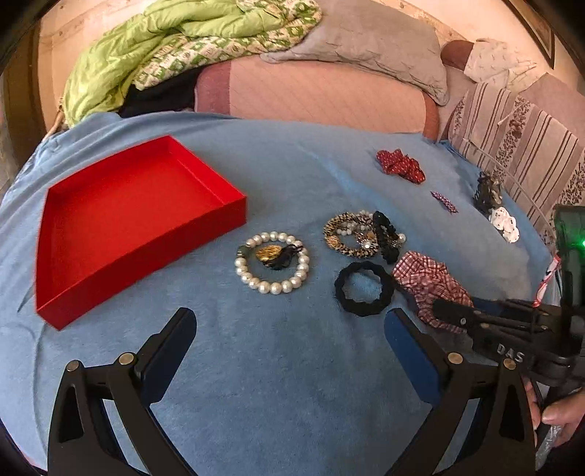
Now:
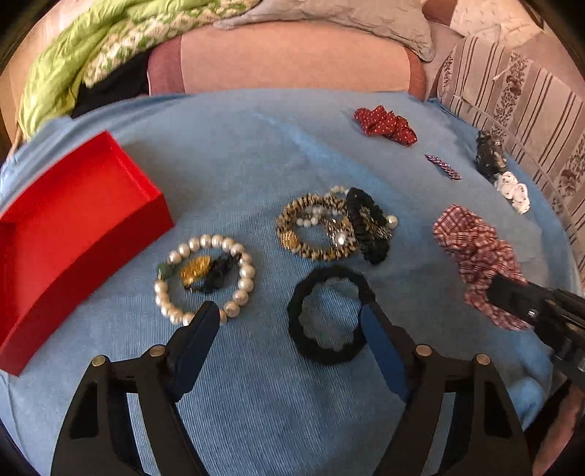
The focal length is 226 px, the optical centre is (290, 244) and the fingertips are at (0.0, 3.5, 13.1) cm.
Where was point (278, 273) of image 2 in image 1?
[326, 262]
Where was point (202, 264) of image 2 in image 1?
[275, 249]
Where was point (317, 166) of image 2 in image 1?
[350, 194]
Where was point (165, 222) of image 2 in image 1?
[241, 218]
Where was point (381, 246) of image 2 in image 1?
[394, 252]
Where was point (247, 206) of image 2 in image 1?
[300, 216]
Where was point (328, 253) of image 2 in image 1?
[360, 252]
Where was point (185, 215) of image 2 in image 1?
[253, 216]
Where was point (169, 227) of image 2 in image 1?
[243, 223]
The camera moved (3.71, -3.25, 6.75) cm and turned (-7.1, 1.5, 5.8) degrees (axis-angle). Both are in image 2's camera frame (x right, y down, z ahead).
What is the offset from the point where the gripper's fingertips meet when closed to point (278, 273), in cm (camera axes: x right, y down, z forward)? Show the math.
In image 1: (326, 262)
Lens distortion: small
Without the rotation = (326, 262) rotated by (7.1, -1.5, -5.8) degrees = (320, 231)
Disparity in x = 320 - 278 = 42 px
Pixels from centre = 320 - 290 = 30 px
Depth = (focal length · move right - pixels from centre · move ahead) / disparity = (226 · 3.71 - 30 · 6.75) / 42 = (838.46 - 202.5) / 42 = 635.96 / 42 = 15.1 cm
Right of the camera = (x - centre x) · depth / focal length = (278 - 290) · 15.1 / 226 = -0.8 cm
Down from the camera = (y - centre y) · depth / focal length = (273 - 244) · 15.1 / 226 = 1.9 cm
From the fingertips = (right, down, depth) - fingertips = (-0.8, 1.9, 15.1) - (0.0, 3.5, 13.1) = (-0.8, -1.6, 2.0) cm
Between the fingers? no
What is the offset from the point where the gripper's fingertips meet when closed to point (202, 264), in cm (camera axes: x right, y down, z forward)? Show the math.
In image 1: (275, 249)
Lens distortion: too large to triangulate
Depth by eye ≈ 13.8 cm
Right of the camera ≈ -5.7 cm
Down from the camera ≈ 1.2 cm
From the fingertips = (right, down, depth) - fingertips = (-5.7, 1.2, 13.8) - (0.0, 3.5, 13.1) = (-5.7, -2.3, 0.7) cm
Between the fingers? no
